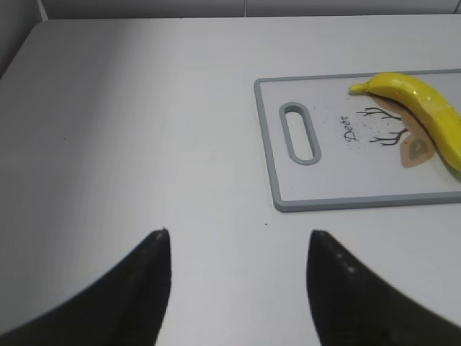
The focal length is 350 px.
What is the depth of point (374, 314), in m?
0.071
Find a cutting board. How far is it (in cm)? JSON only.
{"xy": [341, 151], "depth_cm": 43.9}
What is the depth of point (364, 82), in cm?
52.4
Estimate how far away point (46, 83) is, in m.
0.531
